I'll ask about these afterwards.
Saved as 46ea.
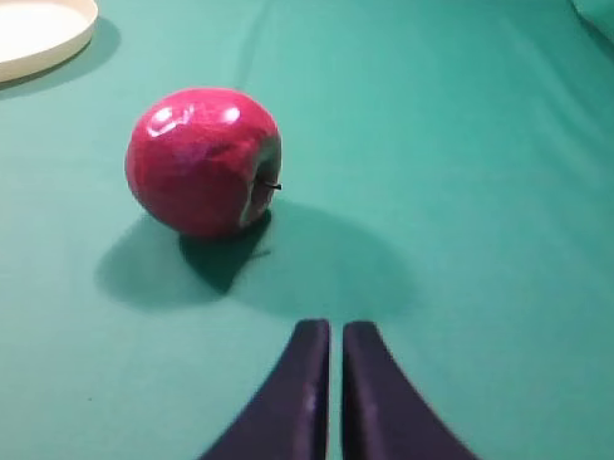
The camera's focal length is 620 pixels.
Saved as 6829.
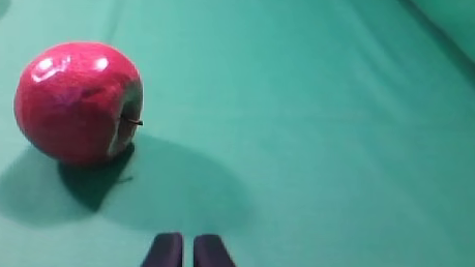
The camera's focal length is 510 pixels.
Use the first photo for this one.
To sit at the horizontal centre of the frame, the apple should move right.
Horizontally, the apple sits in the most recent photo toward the left.
